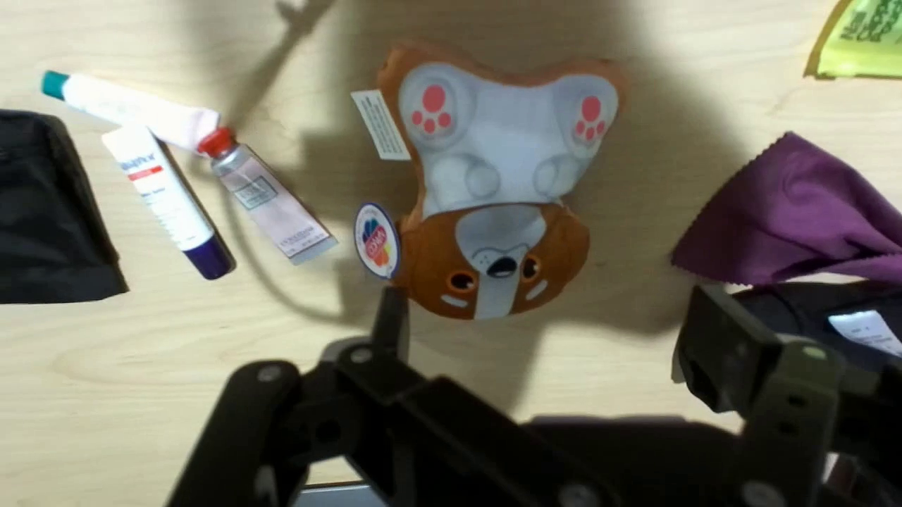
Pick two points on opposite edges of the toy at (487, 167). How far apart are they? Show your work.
Actual span ≈ 10.3 cm
Edge pixels: (475, 319), (496, 73)
Apparent span = √((496 − 475)² + (319 − 73)²) = 247 px
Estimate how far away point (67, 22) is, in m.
0.225
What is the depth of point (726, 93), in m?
0.254
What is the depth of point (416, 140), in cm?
19.1
